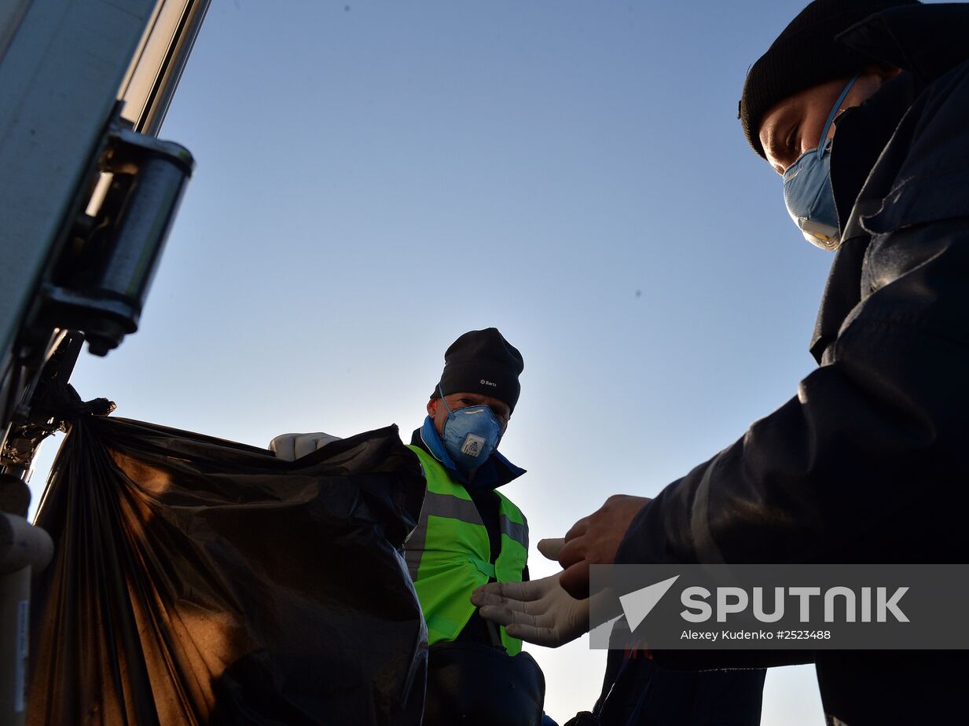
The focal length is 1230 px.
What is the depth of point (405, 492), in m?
1.68
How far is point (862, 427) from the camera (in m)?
1.07
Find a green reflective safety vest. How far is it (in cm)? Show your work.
Pixel: (458, 553)
Edges: (429, 452), (458, 635)
Size in the image = sqrt((458 - 429)^2 + (635 - 452)^2) = 185 px
Actual size: about 39.4 cm
Distance from the camera = focal length * actual size / size in the image = 1230 * 39.4 / 185 = 262.0 cm
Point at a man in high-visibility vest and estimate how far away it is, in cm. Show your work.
Pixel: (465, 535)
Edges: (456, 340), (478, 723)
Size in the image = sqrt((478 - 456)^2 + (723 - 340)^2) = 384 px
Actual size: about 83.8 cm
Distance from the camera = focal length * actual size / size in the image = 1230 * 83.8 / 384 = 268.4 cm
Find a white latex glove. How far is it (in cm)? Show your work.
Pixel: (535, 606)
Edges: (472, 594), (588, 616)
Size in the image = sqrt((588 - 472)^2 + (616 - 594)^2) = 118 px
Actual size: about 16.3 cm
Distance from the camera = focal length * actual size / size in the image = 1230 * 16.3 / 118 = 169.9 cm
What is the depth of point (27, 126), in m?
0.93
